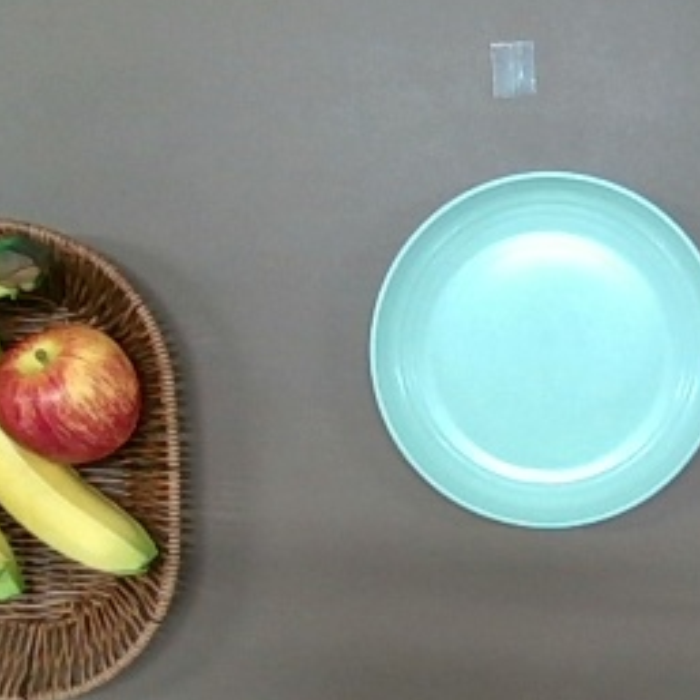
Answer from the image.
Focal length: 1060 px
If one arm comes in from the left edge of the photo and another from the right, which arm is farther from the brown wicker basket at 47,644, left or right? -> right
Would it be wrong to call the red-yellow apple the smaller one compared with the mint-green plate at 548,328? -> no
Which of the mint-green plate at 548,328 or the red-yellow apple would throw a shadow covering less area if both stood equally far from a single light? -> the red-yellow apple
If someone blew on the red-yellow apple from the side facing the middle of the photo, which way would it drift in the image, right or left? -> left
